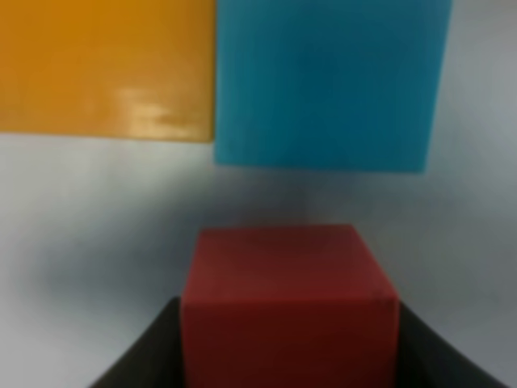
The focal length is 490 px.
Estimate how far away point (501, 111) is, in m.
0.13
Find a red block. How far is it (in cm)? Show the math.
Position in the image: (287, 307)
Edges: (182, 306), (398, 306)
Span in the image = 398 - 182 = 216 px
Real span ≈ 4.3 cm
Distance from the camera = focal length × real span / span in the image = 490 × 4.3 / 216 = 9.8 cm
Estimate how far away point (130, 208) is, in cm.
13.2
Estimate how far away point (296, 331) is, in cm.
9.6
